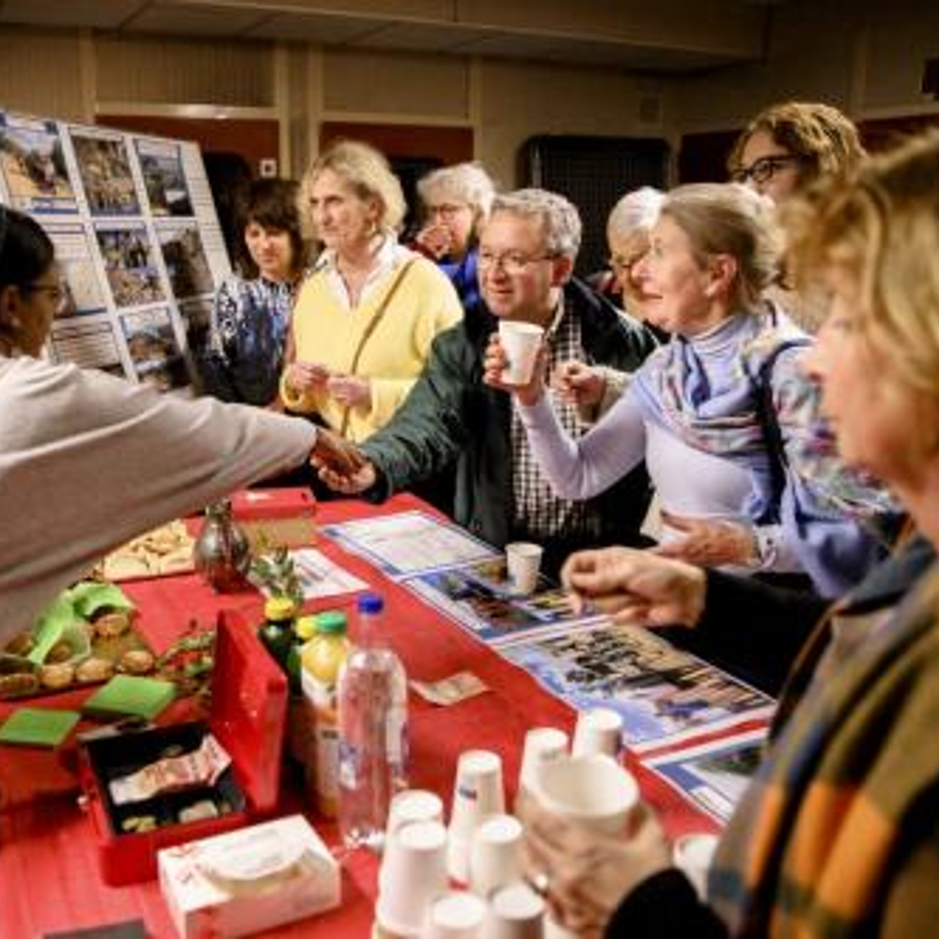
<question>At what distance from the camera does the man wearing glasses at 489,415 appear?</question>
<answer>2.45 meters.</answer>
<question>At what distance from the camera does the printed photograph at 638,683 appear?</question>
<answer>1.75 meters.</answer>
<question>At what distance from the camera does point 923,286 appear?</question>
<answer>0.93 meters.</answer>
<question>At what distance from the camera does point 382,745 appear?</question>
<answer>1.45 meters.</answer>
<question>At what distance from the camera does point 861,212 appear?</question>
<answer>0.98 meters.</answer>
